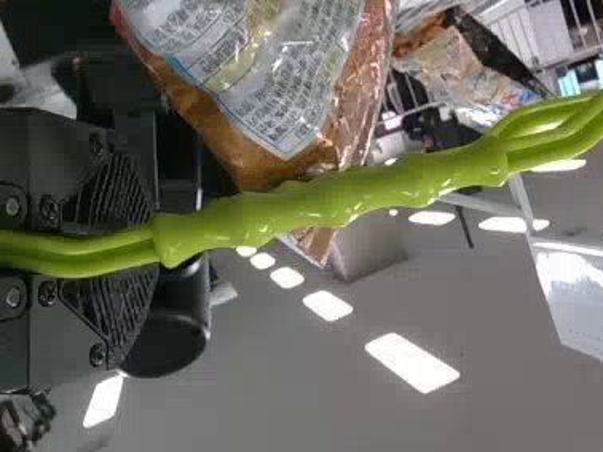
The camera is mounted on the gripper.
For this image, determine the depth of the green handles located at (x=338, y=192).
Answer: About 6in.
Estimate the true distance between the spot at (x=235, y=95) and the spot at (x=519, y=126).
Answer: Looks like 3in.
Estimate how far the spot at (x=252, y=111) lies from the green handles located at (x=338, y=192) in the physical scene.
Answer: My estimate is 1in.
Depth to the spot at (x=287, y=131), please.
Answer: About 6in.
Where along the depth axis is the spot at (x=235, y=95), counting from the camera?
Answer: The spot at (x=235, y=95) sits about 6in away.
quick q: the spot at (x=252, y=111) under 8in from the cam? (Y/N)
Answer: Y
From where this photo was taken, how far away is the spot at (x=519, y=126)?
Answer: 6in from the camera.
